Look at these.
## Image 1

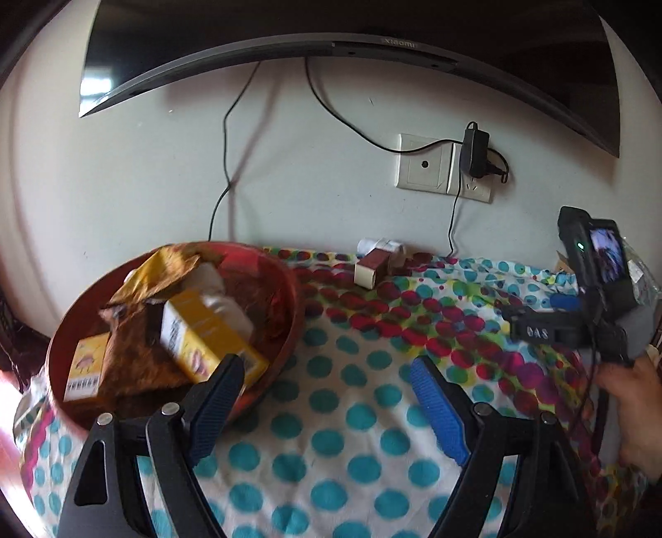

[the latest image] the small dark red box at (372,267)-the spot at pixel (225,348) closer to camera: The spot at pixel (225,348)
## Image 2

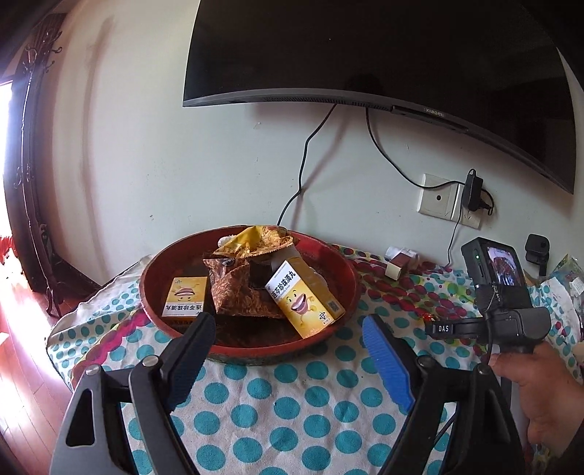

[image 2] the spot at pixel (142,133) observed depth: 521 mm
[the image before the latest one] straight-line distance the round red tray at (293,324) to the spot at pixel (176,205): 341 mm
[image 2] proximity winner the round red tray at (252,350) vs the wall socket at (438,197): The round red tray
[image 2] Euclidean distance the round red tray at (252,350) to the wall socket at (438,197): 455 mm
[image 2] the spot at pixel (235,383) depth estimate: 192 mm
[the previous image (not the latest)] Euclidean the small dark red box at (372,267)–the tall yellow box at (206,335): 219 mm
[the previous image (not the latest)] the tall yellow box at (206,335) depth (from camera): 162 mm
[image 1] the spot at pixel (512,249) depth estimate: 401 mm
